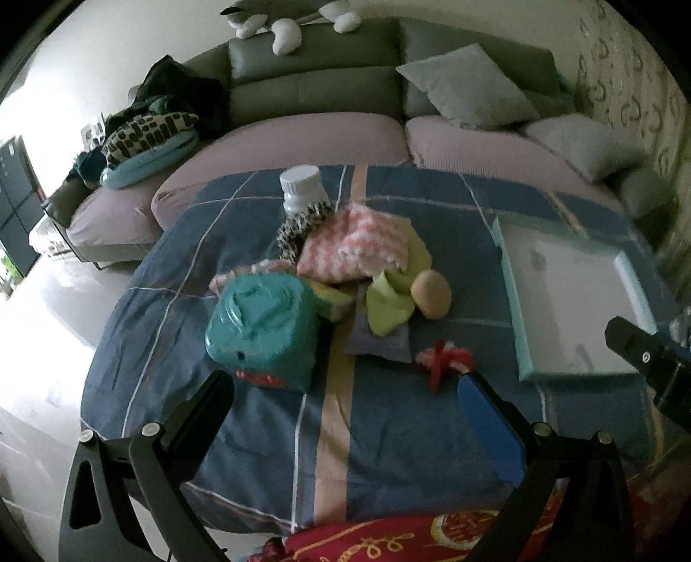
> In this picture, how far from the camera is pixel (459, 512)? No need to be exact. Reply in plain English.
The range from the camera to pixel (459, 512) is 15 centimeters.
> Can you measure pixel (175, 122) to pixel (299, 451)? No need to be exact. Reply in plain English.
Measured point to point, pixel (175, 122) and pixel (299, 451) are 112 centimeters apart.
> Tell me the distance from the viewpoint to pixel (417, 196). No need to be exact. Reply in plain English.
Pixel (417, 196) has a depth from the camera of 41 centimeters.
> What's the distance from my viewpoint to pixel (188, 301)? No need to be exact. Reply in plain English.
From the lens, pixel (188, 301) is about 30 centimeters away.
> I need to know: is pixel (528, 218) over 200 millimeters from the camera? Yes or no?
yes
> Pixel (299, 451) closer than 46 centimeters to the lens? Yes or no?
yes
